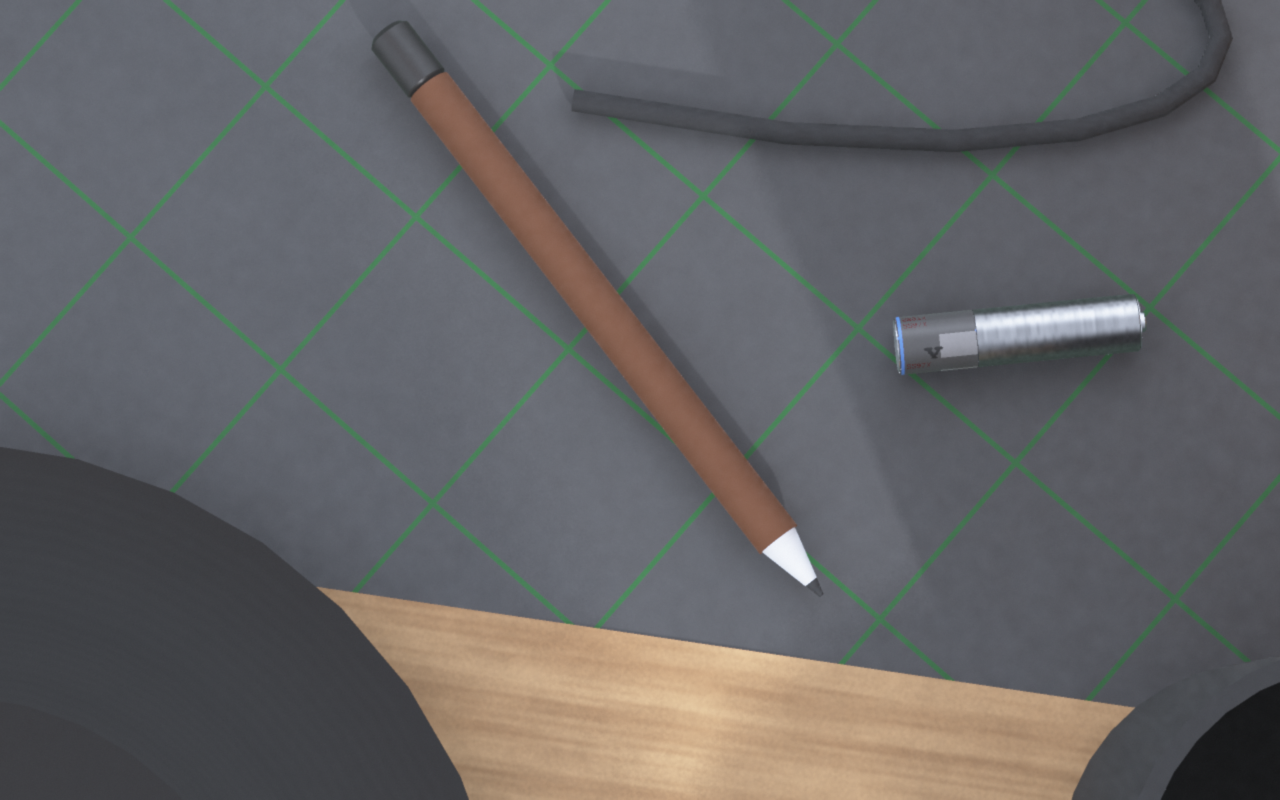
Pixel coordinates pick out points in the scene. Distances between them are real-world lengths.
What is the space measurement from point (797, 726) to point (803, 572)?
28 millimetres

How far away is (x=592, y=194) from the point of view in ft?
1.88

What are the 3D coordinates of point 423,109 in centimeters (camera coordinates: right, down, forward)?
(-4.0, -5.3, 56.8)

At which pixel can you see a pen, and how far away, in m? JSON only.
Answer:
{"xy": [593, 300], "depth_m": 0.561}

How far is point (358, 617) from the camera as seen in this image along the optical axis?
0.56 meters

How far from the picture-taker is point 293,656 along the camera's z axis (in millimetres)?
550

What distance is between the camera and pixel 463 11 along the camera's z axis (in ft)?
1.89

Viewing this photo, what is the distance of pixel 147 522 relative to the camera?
21.77 inches

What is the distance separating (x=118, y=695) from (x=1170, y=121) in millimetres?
219

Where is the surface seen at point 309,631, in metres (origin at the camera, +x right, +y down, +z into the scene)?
(-0.059, 0.041, 0.550)

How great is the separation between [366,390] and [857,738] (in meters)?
0.11

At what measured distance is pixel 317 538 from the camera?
56.7 cm

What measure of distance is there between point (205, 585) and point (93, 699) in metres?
0.03

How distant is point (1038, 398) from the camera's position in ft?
1.85

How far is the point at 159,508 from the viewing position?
552 millimetres
